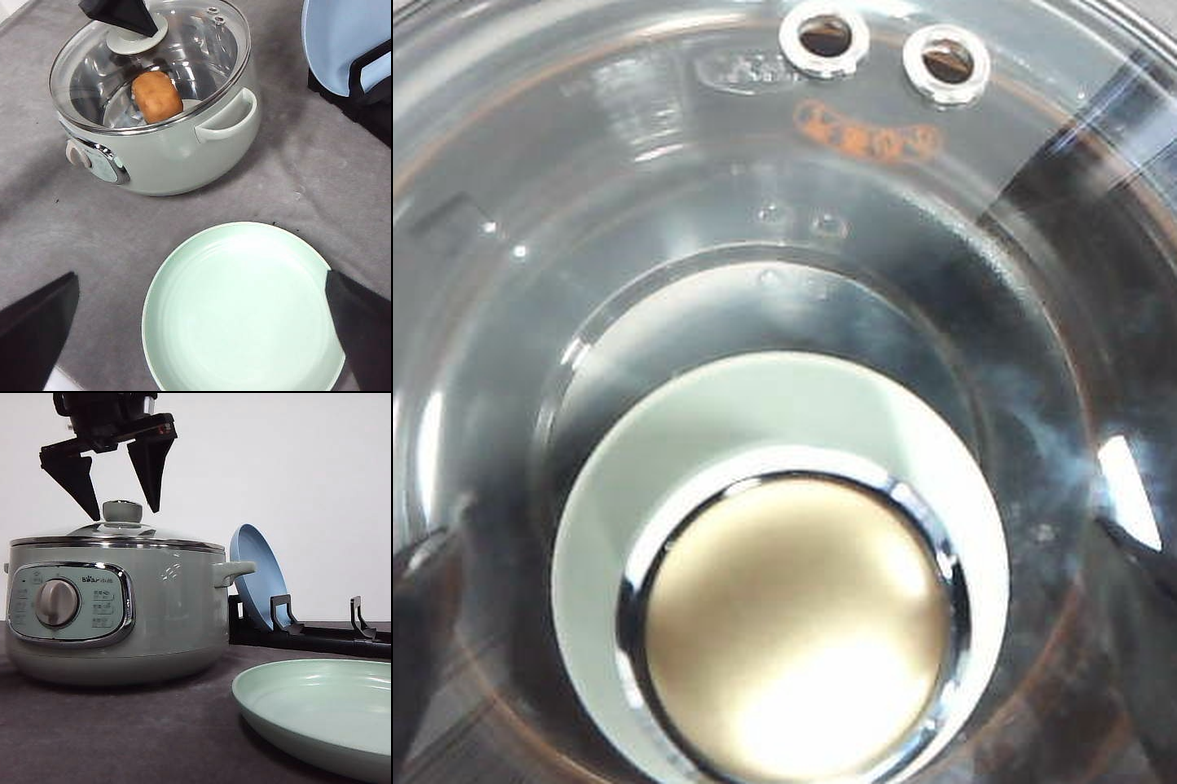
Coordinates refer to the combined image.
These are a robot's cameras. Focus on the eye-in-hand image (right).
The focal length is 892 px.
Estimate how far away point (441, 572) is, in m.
0.112
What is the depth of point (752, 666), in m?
0.111
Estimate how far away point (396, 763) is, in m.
0.104
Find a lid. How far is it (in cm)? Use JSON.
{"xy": [722, 255], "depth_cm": 26.7}
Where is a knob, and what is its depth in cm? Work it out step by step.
Position in the image: (794, 631)
Edge pixels: (653, 693), (938, 570)
Apparent size = √((938 - 653)² + (693 - 570)²) = 310 px
Physical size ≈ 3.9 cm
Depth = focal length · physical size / apparent size = 892 · 3.9 / 310 = 11.2 cm
